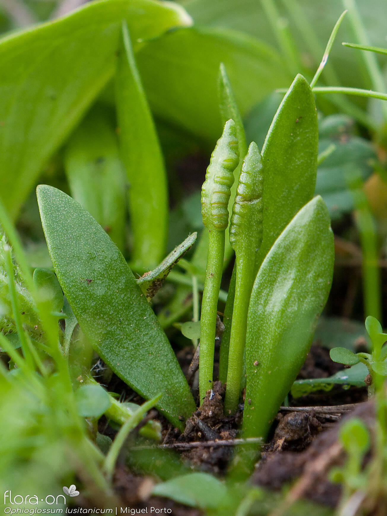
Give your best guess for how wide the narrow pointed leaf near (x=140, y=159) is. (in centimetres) Roughly 0.4 centimetres.
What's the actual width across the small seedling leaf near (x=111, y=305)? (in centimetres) Just about 0.6 centimetres.
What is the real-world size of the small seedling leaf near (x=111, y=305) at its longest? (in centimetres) 2.3 centimetres.
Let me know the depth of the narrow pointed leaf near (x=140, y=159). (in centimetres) 7.1 centimetres.
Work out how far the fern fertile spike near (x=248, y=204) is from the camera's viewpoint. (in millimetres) Depth: 52 millimetres.
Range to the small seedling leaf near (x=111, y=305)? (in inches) Depth: 2.2 inches.
